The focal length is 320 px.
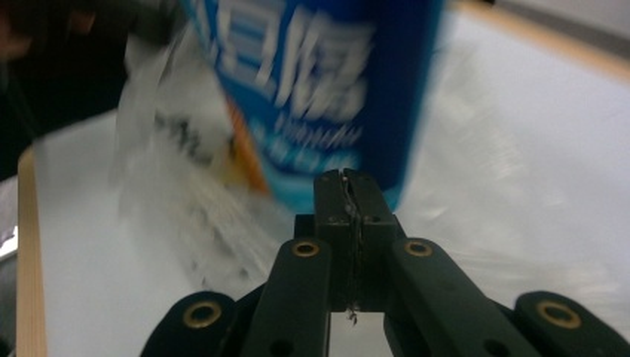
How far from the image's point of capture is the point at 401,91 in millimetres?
109

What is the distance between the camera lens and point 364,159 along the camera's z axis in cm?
13.6

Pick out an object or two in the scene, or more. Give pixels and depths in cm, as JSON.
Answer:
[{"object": "pouch", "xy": [312, 81], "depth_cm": 11.4}]

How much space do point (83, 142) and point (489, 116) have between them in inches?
15.30

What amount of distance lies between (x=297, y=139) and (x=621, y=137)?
28.1cm

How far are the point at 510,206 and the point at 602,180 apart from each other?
2.89 inches

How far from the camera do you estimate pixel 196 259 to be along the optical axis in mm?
230

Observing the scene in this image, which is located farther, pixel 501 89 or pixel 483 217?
pixel 501 89

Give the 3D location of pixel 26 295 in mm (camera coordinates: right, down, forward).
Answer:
(-204, 83, 228)

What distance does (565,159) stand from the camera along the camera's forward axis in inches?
9.86

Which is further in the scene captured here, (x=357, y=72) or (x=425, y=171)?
(x=425, y=171)

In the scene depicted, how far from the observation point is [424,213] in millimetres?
234

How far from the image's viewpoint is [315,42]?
0.343ft

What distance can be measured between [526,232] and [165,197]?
0.272 metres

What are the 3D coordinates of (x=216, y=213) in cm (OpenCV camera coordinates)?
(-7.5, 2.7, 24.6)

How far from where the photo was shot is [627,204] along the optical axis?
22.3cm

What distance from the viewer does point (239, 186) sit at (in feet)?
0.830

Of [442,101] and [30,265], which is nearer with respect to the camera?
[30,265]
